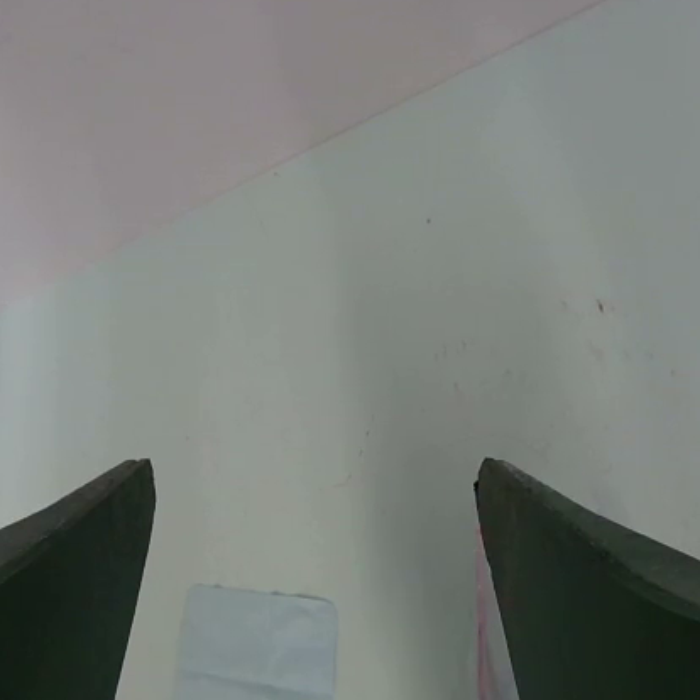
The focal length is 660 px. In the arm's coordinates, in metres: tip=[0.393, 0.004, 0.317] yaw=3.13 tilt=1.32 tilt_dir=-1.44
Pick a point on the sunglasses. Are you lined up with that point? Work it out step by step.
Sunglasses: at (491, 699)
Going straight down, the gripper lands at: (571, 596)
Error right in the image ≈ -0.055 m
Error up in the image ≈ -0.056 m
Image right, in the arm's axes = (cos(yaw), sin(yaw)) = (cos(3.13), sin(3.13)) = (-1.000, 0.012)
Image up, in the arm's axes = (-sin(yaw), cos(yaw)) = (-0.012, -1.000)
Move = error right × image right + error up × image up = -0.055 × (-1.000, 0.012) + (-0.056) × (-0.012, -1.000) = (0.056, 0.055) m
New position = tip + move = (0.393, 0.004) + (0.056, 0.055) = (0.449, 0.059) m
Length of the move = √(0.056² + 0.055²) = 0.078 m
Lined up (within 0.02 m)? 0.078 ≥ 0.02, so no
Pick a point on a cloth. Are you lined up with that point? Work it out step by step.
Cloth: at (256, 683)
Going straight down, the gripper lands at: (571, 596)
Error right in the image ≈ -0.225 m
Error up in the image ≈ -0.047 m
Image right, in the arm's axes = (cos(yaw), sin(yaw)) = (cos(3.13), sin(3.13)) = (-1.000, 0.012)
Image up, in the arm's axes = (-sin(yaw), cos(yaw)) = (-0.012, -1.000)
Move = error right × image right + error up × image up = -0.225 × (-1.000, 0.012) + (-0.047) × (-0.012, -1.000) = (0.226, 0.044) m
New position = tip + move = (0.393, 0.004) + (0.226, 0.044) = (0.619, 0.048) m
Length of the move = √(0.226² + 0.044²) = 0.230 m
Lined up (within 0.02 m)? 0.230 ≥ 0.02, so no
